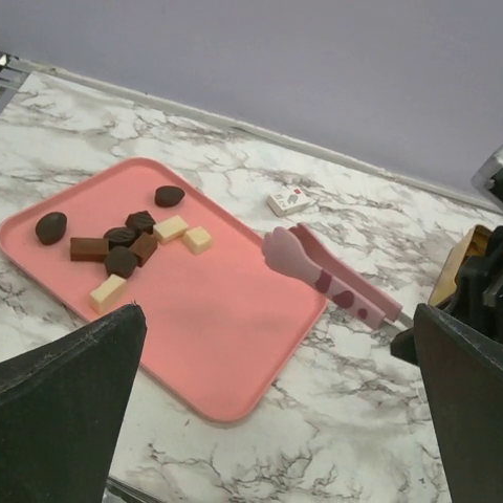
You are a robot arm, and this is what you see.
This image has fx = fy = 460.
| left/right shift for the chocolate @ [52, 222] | 0.238 m to the left |
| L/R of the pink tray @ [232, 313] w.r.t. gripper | left |
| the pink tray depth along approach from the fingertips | 0.188 m |
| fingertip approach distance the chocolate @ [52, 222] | 0.238 m |
